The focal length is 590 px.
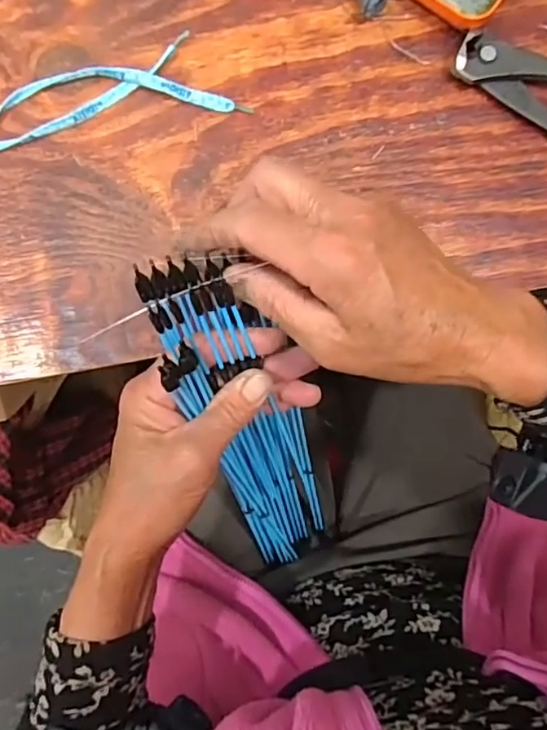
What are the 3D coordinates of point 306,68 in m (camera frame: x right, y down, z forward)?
(0.020, -0.181, 0.352)

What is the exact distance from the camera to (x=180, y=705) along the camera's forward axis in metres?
0.351

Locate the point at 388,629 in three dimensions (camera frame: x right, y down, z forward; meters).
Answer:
(0.076, 0.173, 0.406)

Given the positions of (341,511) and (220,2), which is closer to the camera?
(220,2)

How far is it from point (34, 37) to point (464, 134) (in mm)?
269

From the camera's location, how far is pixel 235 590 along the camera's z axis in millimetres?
474

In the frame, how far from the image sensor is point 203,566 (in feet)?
1.645

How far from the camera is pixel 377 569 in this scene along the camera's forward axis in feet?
1.605

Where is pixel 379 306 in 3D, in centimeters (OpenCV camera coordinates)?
(4.5, -2.5, 25.1)

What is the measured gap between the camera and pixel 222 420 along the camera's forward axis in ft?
1.049

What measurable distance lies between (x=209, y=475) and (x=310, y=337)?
0.096 metres

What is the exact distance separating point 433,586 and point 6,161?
1.367 ft

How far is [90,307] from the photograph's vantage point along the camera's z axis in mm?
352

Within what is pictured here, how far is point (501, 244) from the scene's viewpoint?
0.352 metres

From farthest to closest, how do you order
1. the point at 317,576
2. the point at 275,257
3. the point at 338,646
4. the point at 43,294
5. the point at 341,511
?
1. the point at 341,511
2. the point at 317,576
3. the point at 338,646
4. the point at 43,294
5. the point at 275,257

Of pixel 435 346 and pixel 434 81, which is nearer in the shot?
pixel 435 346

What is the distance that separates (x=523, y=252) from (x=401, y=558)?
0.922 ft

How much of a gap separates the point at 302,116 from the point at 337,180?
0.044 m

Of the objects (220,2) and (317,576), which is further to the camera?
(317,576)

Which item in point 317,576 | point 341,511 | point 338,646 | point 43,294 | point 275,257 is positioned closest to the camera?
point 275,257

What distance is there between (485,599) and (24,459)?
1.835 ft

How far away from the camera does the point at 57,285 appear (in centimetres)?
34.6

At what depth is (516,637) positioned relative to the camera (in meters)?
0.406
